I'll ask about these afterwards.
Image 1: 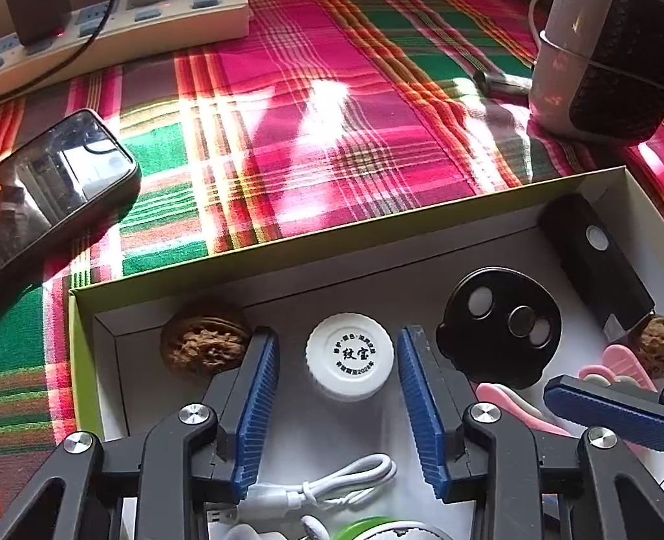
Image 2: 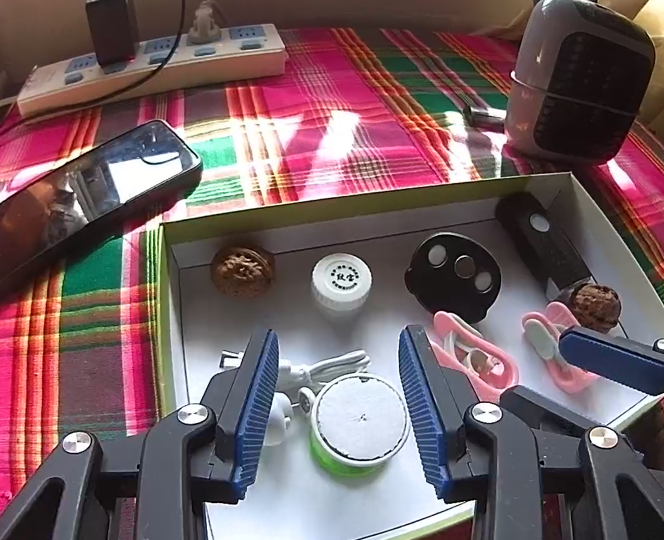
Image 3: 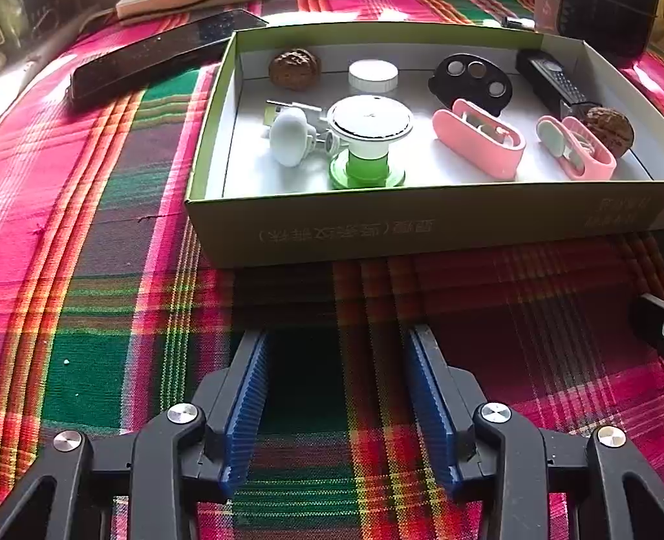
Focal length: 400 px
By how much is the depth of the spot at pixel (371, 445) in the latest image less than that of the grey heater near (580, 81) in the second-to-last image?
4.1 inches
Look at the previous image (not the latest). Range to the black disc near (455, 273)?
Approx. 7.3 inches
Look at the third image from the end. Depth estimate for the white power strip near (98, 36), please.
Approx. 7.7 inches
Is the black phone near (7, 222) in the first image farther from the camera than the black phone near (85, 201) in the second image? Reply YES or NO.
NO
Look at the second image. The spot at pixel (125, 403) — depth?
Approx. 6.1 inches
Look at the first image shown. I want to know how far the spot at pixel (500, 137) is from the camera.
Approx. 8.2 inches
